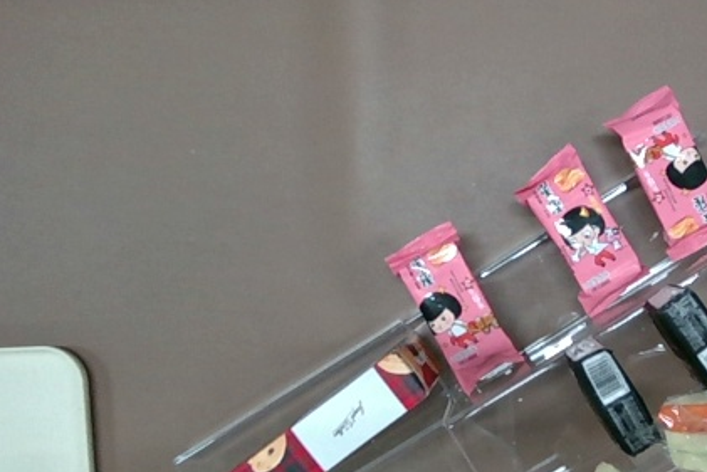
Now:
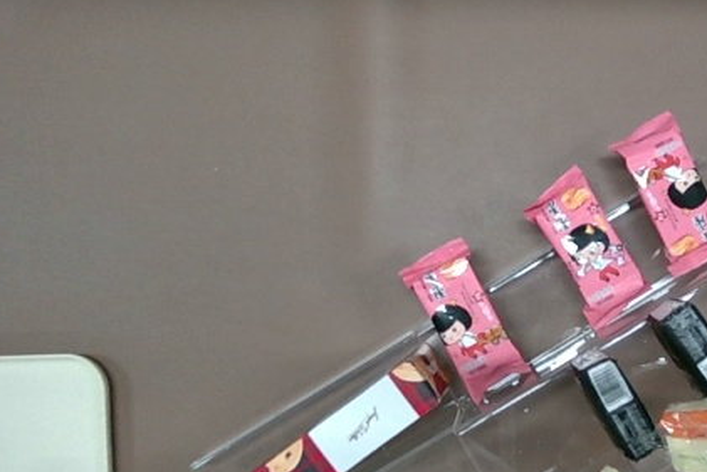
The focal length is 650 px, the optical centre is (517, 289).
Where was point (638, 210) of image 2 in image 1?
[636, 191]
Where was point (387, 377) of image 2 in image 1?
[372, 369]
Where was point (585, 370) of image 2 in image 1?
[579, 361]
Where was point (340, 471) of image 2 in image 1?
[325, 467]
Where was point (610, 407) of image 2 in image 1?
[606, 400]
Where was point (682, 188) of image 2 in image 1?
[681, 168]
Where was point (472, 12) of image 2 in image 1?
out of view
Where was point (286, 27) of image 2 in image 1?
[263, 0]
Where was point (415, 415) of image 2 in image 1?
[403, 409]
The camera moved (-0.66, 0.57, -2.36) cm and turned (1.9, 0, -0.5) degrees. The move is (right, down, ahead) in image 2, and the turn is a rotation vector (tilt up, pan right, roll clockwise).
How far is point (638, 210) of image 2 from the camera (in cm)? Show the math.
Same point in image 1: (636, 191)
Lens distortion: small
Without the rotation = (636, 191) rotated by (-1.9, 0, 0.5) degrees = (636, 214)
Disparity in y = 214 − 210 = 4 px, too small to triangulate
Depth by eye ≈ 56.8 cm
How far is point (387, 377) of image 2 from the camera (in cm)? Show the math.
Same point in image 1: (372, 369)
Lens distortion: small
Without the rotation = (372, 369) rotated by (-1.9, 0, 0.5) degrees = (371, 390)
Disparity in x = 371 − 387 = -16 px
Pixels from centre = 371 − 517 = -146 px
Depth = (focal length × move right − pixels from centre × move ahead) ÷ disparity = (650 × (-0.66) − (-146) × (-2.36)) ÷ (-16) = (-429 − 344.56) ÷ (-16) = -773.56 ÷ (-16) = 48.3 cm
